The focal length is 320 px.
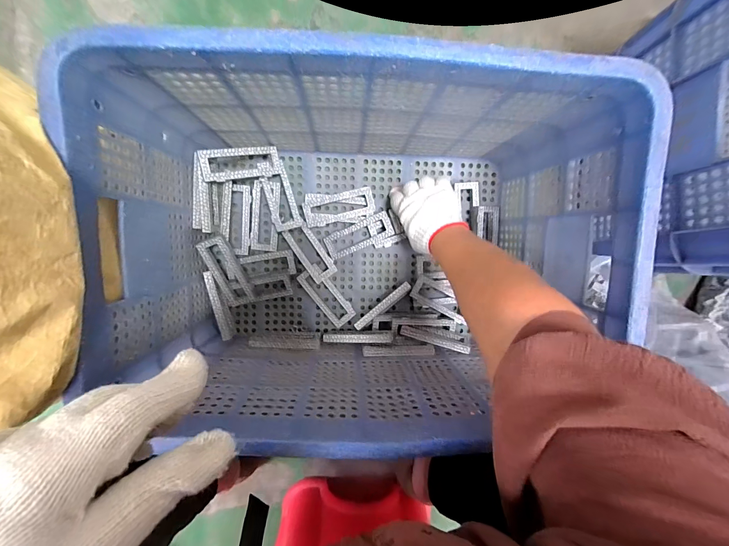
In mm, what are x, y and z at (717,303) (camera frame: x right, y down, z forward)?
(616, 53, 556)

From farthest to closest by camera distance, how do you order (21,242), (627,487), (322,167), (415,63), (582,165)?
(322,167) → (582,165) → (415,63) → (21,242) → (627,487)

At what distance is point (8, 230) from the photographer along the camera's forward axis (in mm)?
189

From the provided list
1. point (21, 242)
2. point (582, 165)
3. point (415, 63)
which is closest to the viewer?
point (21, 242)

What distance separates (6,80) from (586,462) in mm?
516

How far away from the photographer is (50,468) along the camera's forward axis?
0.434 ft

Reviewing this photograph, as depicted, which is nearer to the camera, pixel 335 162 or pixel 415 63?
pixel 415 63

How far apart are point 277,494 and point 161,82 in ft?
2.170

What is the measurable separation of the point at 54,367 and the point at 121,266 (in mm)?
125

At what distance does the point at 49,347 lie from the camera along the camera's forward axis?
22.7 cm

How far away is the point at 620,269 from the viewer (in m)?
0.307

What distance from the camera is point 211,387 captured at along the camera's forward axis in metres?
0.379

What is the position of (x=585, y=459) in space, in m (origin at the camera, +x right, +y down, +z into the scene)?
(0.112, 0.094, 0.161)

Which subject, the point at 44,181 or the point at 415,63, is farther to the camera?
the point at 415,63

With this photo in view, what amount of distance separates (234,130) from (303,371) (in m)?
0.345

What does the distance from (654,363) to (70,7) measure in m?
0.824

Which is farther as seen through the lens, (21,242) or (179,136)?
(179,136)

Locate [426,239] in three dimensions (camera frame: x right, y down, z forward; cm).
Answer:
(8.6, -4.7, 43.9)

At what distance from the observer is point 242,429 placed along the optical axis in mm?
304

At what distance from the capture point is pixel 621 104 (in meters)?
0.298

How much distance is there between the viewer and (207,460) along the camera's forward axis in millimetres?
175

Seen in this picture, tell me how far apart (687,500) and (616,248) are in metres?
0.246

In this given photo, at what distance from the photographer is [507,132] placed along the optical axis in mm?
415
